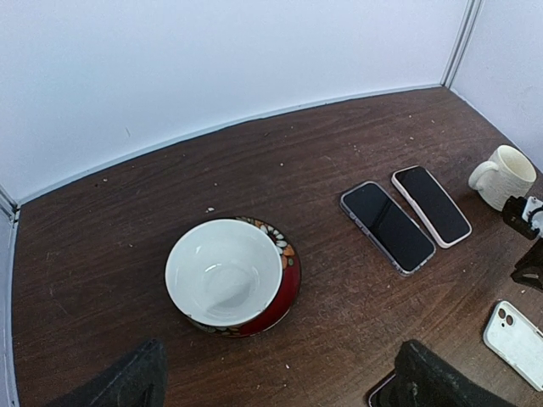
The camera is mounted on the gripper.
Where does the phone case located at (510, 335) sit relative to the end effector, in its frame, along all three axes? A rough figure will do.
13 inches to the right, 7 inches down and 5 inches forward
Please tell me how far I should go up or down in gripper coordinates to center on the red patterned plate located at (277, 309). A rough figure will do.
5 inches down
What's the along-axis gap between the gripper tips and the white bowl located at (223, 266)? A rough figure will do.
approx. 8 inches
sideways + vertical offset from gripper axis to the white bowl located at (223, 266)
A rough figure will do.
3 inches to the left and 4 inches down
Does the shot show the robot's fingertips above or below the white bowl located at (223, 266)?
below
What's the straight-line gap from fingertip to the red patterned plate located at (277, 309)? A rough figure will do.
approx. 8 inches
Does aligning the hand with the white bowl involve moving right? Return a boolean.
false
